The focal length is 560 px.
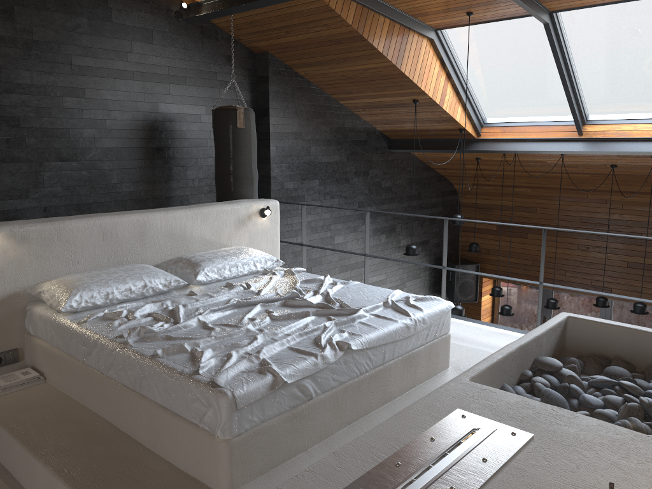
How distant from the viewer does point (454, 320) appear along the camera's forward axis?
5.16m

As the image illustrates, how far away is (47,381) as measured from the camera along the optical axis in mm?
3328

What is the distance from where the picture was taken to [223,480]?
7.43 feet

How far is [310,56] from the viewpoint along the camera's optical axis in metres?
6.29

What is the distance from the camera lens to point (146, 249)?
160 inches

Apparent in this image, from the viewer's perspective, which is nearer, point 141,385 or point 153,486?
point 153,486

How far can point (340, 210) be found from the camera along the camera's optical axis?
304 inches

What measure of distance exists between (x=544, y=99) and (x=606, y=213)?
2.80 metres

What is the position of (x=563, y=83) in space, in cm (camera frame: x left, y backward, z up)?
(-257, -611, 173)

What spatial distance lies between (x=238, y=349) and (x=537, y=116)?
5.73 meters

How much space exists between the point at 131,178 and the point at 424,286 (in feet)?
18.4

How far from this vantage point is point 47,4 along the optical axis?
15.6ft

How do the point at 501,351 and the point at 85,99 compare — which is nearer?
the point at 501,351

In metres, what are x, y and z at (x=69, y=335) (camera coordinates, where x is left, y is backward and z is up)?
(1.41, -3.10, -0.51)

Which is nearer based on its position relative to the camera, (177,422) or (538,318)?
(177,422)

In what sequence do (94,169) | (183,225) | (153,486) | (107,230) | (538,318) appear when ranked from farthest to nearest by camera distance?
(94,169), (538,318), (183,225), (107,230), (153,486)

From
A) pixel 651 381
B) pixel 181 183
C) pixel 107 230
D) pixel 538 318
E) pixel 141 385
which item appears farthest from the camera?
pixel 181 183

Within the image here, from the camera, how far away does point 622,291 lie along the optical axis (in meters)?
8.61

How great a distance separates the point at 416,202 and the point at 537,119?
8.34 feet

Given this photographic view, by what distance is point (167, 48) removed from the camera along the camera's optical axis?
568 cm

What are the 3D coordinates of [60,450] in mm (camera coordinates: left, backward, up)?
(1218, -2586, -949)

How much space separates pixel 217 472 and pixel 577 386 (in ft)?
5.83

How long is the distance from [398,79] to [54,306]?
445cm
